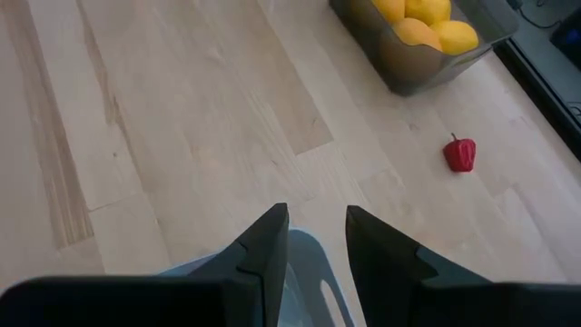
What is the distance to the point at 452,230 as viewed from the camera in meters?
0.308

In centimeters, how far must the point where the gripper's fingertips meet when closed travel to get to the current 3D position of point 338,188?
19.3

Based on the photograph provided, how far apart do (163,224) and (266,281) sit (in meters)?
0.221

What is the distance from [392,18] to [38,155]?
385 millimetres

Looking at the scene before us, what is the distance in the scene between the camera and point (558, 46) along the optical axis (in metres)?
1.964

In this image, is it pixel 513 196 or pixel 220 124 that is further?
pixel 513 196

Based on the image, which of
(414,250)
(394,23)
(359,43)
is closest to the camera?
(414,250)

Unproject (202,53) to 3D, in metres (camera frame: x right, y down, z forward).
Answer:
(-0.098, -0.124, 0.322)

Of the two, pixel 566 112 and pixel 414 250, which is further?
pixel 566 112

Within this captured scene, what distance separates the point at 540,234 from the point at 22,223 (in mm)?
506

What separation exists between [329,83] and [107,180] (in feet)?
0.819

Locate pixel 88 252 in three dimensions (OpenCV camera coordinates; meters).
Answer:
(-0.163, 0.070, 0.233)

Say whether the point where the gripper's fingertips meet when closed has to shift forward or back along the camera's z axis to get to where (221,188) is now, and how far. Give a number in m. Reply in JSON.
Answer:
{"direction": "forward", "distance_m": 0.165}

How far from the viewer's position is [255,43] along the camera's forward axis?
34.2cm

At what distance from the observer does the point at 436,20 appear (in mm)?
356

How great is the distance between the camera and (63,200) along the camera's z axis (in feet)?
0.796

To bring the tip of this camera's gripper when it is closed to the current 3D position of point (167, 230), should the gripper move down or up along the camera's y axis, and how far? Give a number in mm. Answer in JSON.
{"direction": "down", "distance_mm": 37}

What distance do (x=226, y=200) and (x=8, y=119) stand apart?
0.204 meters

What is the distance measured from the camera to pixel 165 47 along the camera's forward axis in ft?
1.034

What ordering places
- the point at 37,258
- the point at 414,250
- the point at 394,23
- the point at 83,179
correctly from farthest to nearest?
the point at 394,23 → the point at 83,179 → the point at 37,258 → the point at 414,250

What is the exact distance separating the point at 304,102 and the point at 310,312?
0.689 ft

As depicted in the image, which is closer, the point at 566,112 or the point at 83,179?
the point at 83,179

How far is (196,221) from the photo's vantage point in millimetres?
259

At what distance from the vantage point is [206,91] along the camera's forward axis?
1.005 feet

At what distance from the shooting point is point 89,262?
231 mm

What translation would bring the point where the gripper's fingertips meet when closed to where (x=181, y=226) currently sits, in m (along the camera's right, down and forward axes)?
(-0.107, 0.035, 0.146)

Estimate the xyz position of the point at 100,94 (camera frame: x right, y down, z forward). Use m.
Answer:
(-0.186, -0.069, 0.282)
